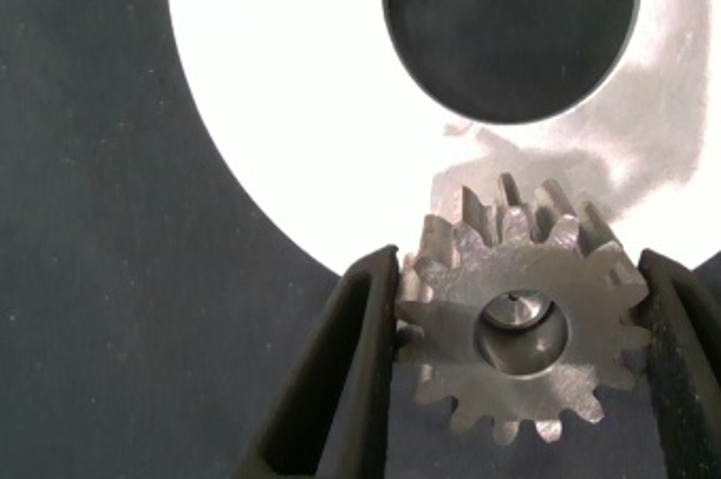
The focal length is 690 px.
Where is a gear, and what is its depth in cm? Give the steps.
Location: (535, 350)
Edges: (399, 314), (635, 303)
Span in the image = √((635 − 399)² + (314 − 303)²) = 236 px
Physical span ≈ 3.7 cm
Depth = focal length × physical span ÷ span in the image = 690 × 3.7 ÷ 236 = 10.8 cm
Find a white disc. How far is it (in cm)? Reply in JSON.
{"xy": [681, 145], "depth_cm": 14.1}
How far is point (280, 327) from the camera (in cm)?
16.4
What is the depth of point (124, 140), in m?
0.15
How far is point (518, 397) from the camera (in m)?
0.11
